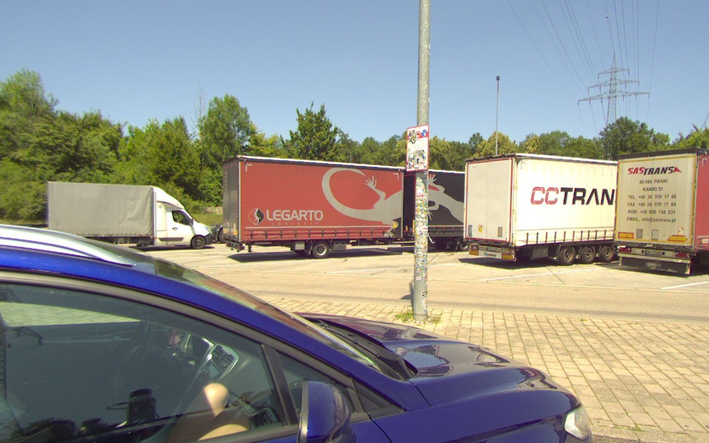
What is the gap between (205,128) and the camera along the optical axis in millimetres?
41138

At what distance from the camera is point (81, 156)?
37923 millimetres

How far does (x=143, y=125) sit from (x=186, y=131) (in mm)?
4041

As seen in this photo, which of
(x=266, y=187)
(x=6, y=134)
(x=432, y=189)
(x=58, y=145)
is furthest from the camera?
(x=6, y=134)

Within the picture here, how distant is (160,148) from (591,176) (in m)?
32.5

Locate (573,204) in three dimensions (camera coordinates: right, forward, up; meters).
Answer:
(8.63, 17.46, 0.63)

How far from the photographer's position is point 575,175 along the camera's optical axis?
17.4 meters

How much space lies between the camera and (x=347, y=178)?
19720mm

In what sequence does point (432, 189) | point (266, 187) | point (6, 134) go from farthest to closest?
point (6, 134) > point (432, 189) > point (266, 187)

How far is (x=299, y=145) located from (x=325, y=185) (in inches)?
1005

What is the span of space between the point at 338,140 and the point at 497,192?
3336 centimetres

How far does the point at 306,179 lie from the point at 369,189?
310 centimetres

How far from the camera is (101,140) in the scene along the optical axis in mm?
41400

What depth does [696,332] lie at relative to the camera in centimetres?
586

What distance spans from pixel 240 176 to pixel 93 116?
35923mm

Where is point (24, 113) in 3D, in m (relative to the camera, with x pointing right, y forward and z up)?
(-31.24, 43.20, 9.84)

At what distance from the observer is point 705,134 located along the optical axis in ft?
125

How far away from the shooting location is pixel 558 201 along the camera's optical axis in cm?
1699

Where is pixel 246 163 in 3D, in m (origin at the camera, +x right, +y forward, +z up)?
(-4.18, 17.52, 2.16)

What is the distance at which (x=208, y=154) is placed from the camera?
41.3 meters

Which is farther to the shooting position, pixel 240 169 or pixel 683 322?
pixel 240 169

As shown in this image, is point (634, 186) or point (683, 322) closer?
point (683, 322)

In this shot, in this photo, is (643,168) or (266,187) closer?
(643,168)
